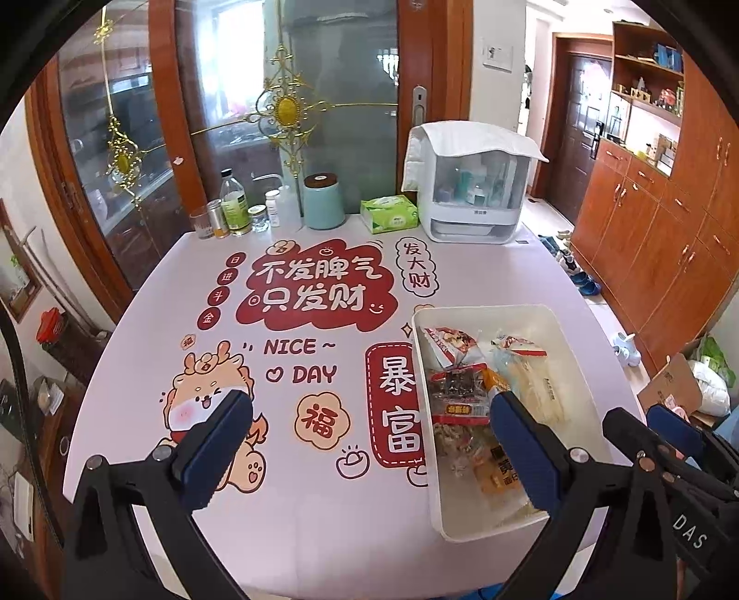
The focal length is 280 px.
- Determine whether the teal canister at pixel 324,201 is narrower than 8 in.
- Yes.
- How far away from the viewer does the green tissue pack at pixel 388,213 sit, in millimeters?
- 690 mm.
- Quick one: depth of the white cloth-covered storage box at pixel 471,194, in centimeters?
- 59.3 cm.
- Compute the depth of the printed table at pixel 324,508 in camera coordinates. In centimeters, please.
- 29.7 cm.
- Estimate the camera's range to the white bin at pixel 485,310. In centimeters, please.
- 41.5 cm.
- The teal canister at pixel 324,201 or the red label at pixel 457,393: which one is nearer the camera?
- The red label.
